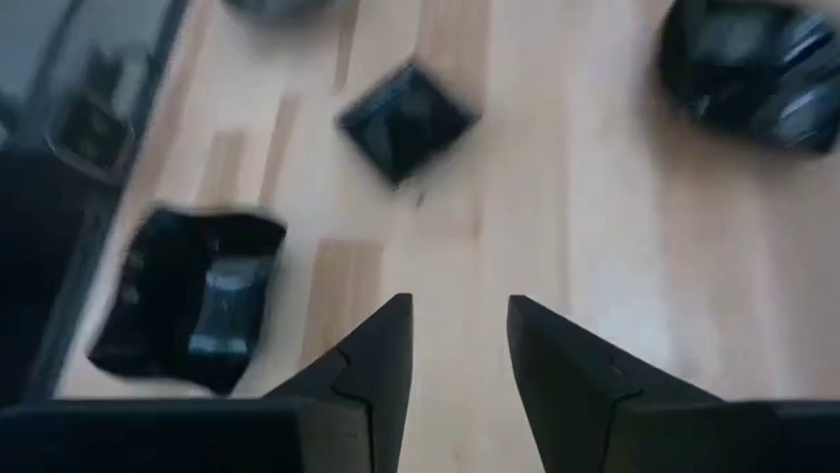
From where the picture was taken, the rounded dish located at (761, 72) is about 206 mm away.
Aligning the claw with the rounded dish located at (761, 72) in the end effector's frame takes 156 mm to the right and 60 mm up.
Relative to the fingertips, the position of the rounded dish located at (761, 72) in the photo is higher.
